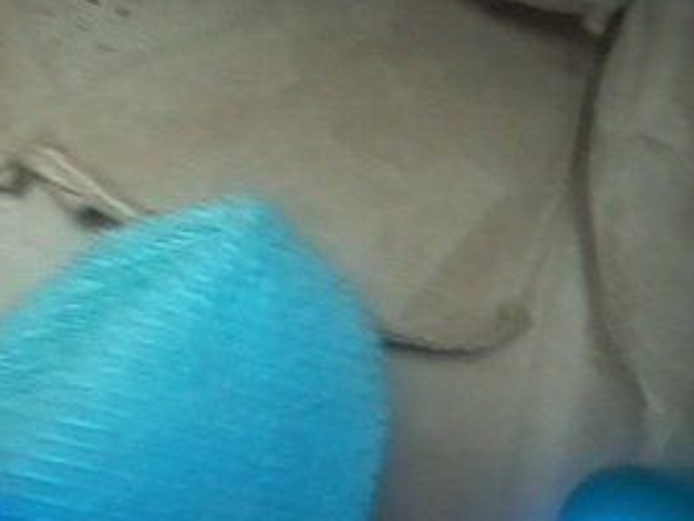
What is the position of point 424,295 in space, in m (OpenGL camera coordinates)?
(0.011, -0.005, -0.120)

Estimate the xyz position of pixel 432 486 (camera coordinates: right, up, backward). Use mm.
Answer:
(11, -30, -116)

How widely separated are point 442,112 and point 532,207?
0.018m

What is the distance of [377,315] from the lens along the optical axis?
0.118 metres

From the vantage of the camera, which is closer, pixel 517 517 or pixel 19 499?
pixel 19 499

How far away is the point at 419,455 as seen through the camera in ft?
0.383

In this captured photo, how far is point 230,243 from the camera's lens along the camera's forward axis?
0.097 m

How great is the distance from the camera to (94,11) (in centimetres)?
11.8

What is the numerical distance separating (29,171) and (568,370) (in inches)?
3.08

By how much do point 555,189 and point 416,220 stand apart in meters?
0.020

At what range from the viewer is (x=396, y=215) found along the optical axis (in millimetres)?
121

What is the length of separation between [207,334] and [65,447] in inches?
0.76

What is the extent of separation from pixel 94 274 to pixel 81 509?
2.8 cm

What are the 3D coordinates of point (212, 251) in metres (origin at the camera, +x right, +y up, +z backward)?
(-0.015, 0.001, -0.096)

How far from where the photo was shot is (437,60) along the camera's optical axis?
0.414ft

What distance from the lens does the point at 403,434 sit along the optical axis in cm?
11.7

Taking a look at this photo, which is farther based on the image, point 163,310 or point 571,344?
point 571,344

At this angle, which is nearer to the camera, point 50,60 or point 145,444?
point 145,444

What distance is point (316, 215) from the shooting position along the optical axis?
119mm

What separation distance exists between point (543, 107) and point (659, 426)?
0.046 metres

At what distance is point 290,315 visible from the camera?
9.7 centimetres
